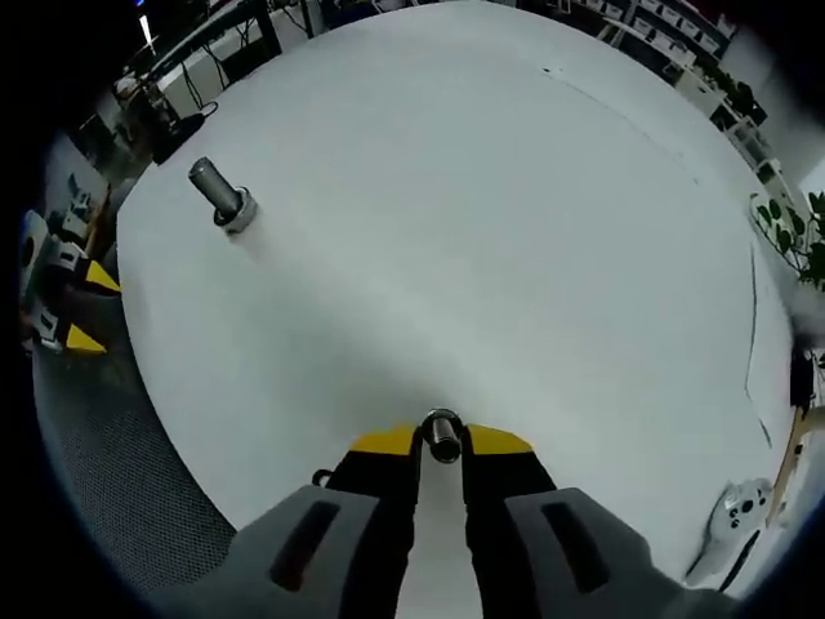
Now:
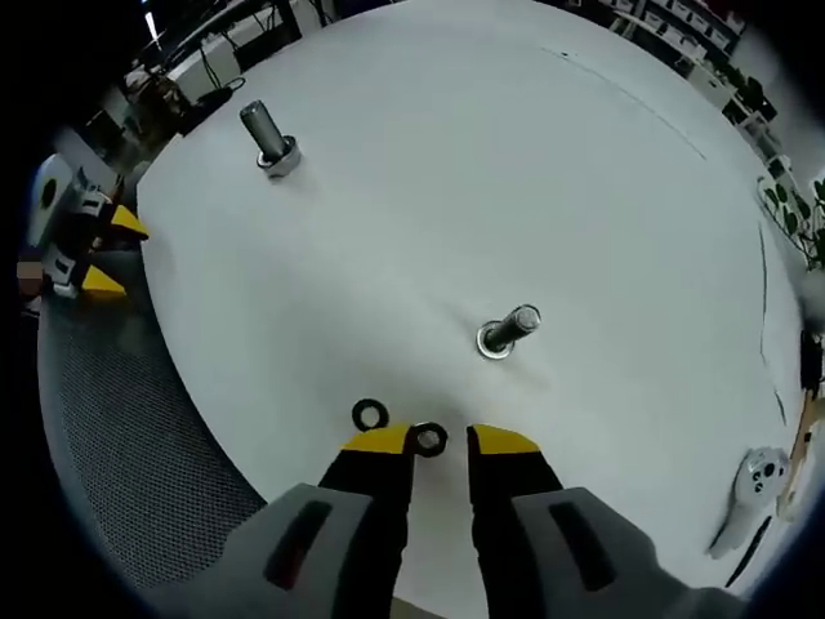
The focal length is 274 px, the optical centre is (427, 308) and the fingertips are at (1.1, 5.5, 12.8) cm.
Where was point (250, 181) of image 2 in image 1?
[209, 235]
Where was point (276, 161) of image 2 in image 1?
[231, 218]
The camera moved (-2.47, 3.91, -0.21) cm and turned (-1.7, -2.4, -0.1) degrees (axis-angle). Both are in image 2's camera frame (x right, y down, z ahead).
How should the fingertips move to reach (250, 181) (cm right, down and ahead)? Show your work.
In image 1: (209, 235)
Lens distortion: too large to triangulate
Estimated depth: about 18.2 cm
Right of the camera: about -15.5 cm
Down from the camera: about -11.2 cm
Offset = (right, down, depth) - fingertips = (-15.5, -11.2, 18.2) - (1.1, 5.5, 12.8) = (-16.6, -16.7, 5.4) cm
Is that point where the fingertips would close? no
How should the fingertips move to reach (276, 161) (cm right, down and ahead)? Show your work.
In image 1: (231, 218)
Lens distortion: too large to triangulate
Estimated depth: about 16.3 cm
Right of the camera: about -11.6 cm
Down from the camera: about -11.3 cm
Offset = (right, down, depth) - fingertips = (-11.6, -11.3, 16.3) - (1.1, 5.5, 12.8) = (-12.7, -16.8, 3.5) cm
Is that point where the fingertips would close? no
